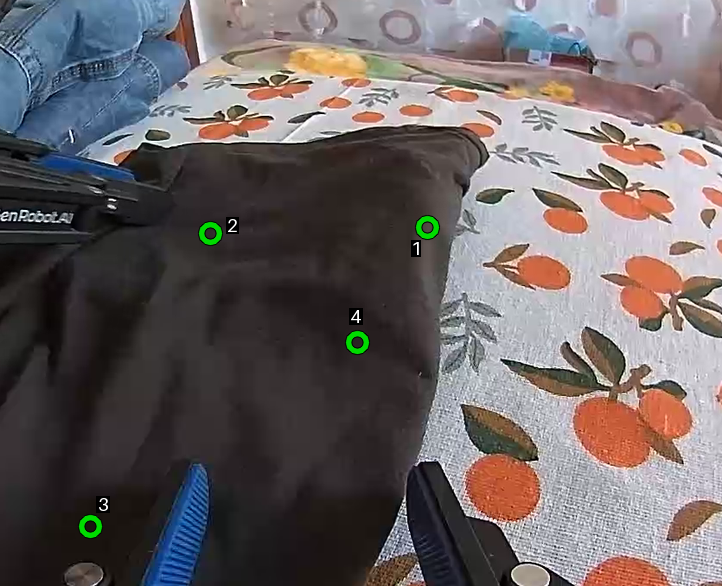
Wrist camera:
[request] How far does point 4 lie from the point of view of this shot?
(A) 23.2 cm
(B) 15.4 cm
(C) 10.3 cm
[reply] B
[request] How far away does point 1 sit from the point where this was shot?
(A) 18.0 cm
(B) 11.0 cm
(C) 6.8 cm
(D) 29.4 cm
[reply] A
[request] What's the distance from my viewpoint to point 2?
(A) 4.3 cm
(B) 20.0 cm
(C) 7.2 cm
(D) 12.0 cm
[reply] B
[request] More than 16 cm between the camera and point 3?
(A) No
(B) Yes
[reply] A
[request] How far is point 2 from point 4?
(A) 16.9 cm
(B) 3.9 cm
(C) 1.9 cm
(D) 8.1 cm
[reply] D
